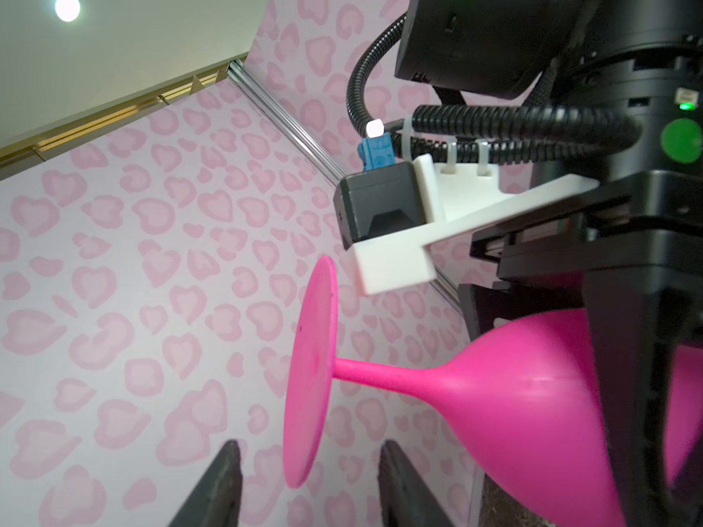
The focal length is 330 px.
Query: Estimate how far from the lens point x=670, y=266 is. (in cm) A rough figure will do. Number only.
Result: 9
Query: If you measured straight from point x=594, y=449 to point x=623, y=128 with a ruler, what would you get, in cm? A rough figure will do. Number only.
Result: 10
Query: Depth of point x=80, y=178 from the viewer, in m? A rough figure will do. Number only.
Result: 0.49
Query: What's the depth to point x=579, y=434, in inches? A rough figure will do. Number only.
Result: 4
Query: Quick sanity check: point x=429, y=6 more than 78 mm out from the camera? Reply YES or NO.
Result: YES
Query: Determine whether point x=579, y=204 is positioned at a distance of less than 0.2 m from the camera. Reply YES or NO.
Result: YES
